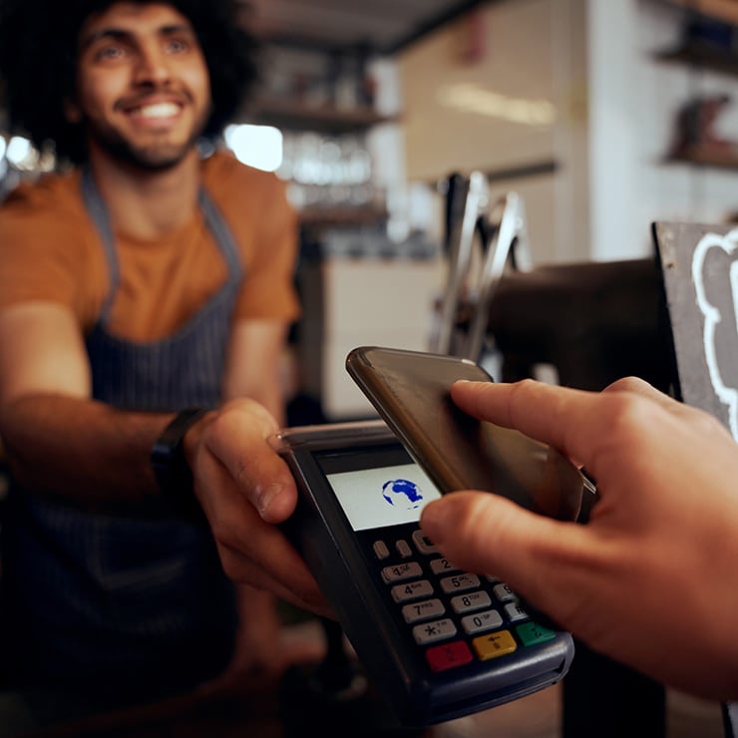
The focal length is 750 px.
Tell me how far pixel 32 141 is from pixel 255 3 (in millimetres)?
1886

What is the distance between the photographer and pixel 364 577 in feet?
1.03

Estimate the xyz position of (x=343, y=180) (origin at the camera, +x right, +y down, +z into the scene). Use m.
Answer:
(-0.09, -0.68, 2.68)

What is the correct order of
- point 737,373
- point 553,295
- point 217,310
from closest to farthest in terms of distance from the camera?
point 737,373, point 553,295, point 217,310

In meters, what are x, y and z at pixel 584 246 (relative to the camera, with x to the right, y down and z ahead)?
(0.79, -0.45, 2.73)

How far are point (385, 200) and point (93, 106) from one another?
6.02 feet

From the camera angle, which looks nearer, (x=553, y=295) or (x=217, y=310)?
(x=553, y=295)

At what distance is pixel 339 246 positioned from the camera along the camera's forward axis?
6.05ft

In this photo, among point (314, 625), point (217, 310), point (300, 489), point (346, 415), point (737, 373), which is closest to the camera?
point (300, 489)

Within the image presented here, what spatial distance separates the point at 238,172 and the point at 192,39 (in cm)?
23

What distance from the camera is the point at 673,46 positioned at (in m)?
3.19

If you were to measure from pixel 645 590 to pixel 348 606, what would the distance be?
0.13 metres

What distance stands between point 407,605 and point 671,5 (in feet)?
11.3

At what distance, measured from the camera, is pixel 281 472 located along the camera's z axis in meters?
0.35

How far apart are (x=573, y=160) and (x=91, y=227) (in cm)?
212

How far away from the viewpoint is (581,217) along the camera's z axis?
2746 millimetres

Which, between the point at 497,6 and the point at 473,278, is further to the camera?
the point at 497,6

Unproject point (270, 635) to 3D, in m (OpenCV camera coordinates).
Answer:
(-0.15, 0.40, 1.11)

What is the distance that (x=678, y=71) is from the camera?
3.23m

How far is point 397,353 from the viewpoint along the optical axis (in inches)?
13.0

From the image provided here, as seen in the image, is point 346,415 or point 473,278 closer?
point 473,278

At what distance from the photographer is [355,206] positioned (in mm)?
2701

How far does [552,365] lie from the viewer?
0.53 m
